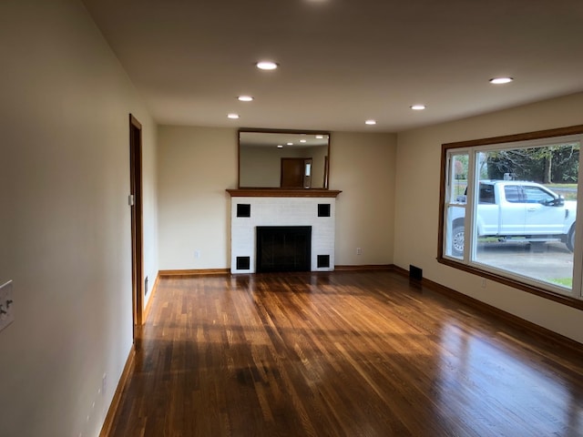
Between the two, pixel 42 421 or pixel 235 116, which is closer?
pixel 42 421

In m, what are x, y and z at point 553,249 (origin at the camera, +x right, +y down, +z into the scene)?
(2.55, 0.31, 4.32)

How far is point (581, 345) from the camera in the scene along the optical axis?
384cm

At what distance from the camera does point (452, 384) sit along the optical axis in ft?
10.5

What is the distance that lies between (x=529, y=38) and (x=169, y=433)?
9.86ft

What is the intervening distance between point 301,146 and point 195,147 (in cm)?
163

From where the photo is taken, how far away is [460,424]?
2.68m

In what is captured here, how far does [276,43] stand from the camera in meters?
2.59

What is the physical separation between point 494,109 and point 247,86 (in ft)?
9.01

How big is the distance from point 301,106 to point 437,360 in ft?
9.26

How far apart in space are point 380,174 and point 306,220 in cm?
146

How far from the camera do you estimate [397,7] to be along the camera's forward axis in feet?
6.66

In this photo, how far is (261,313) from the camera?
16.0ft

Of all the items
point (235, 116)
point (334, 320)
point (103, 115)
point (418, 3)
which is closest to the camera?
point (418, 3)

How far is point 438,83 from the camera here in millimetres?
3541

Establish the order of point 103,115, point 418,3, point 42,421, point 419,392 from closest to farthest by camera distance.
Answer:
point 42,421 → point 418,3 → point 103,115 → point 419,392

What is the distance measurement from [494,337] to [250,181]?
4.09 m

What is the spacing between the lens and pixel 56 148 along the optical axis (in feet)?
5.33

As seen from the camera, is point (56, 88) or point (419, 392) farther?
point (419, 392)

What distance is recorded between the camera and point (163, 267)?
22.0 ft

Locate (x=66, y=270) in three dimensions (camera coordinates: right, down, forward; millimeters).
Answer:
(-893, 207, 1756)

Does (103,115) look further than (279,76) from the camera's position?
No

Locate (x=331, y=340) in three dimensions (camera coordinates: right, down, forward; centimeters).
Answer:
(36, 112, 407)
